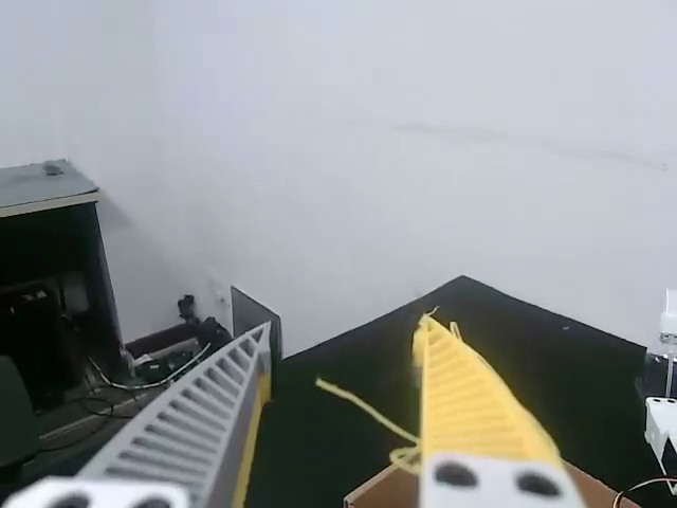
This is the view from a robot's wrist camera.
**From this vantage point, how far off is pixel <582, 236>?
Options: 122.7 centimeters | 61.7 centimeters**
61.7 centimeters

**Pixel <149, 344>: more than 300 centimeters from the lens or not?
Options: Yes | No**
No

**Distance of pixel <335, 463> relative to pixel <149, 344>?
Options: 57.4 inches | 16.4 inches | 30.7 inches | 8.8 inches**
57.4 inches

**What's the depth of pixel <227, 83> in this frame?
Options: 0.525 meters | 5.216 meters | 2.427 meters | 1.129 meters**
1.129 meters

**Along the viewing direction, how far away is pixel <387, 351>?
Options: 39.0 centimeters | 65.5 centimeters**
65.5 centimeters

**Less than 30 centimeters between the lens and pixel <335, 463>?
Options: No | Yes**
No

